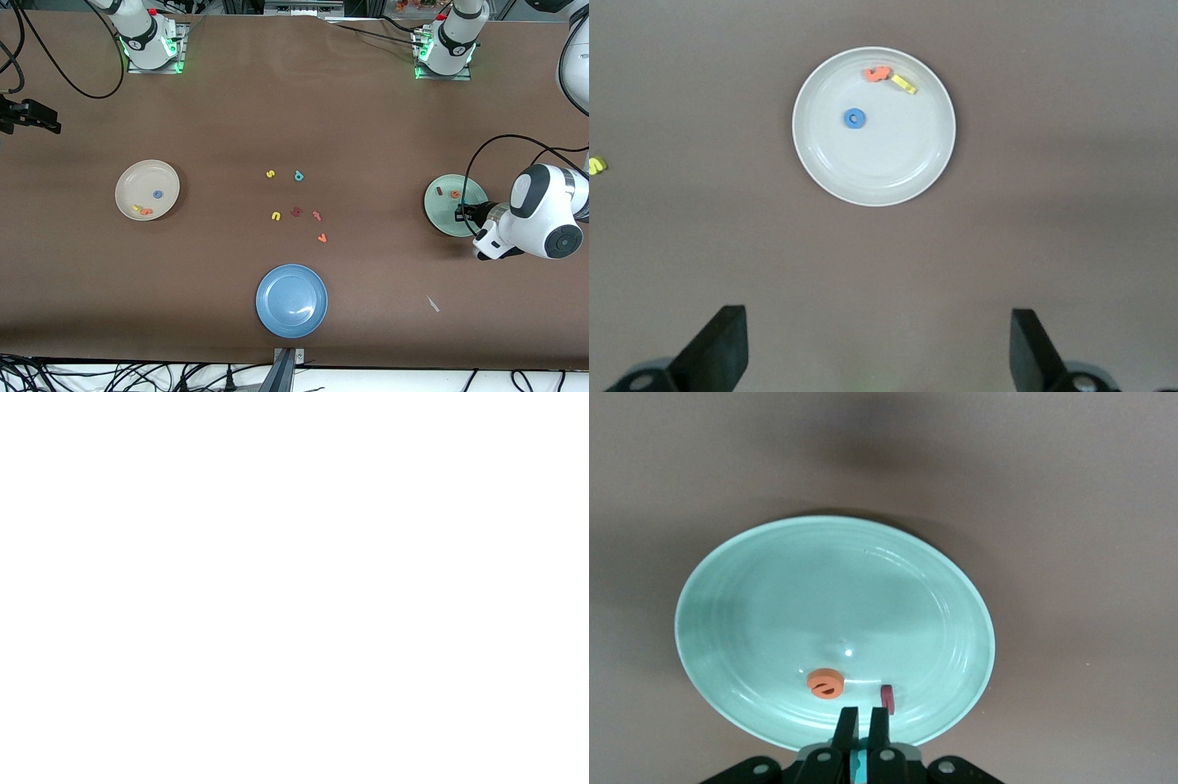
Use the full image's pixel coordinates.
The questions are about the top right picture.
Right now, the beige plate @ (829,171) is 428 mm from the gripper tips.
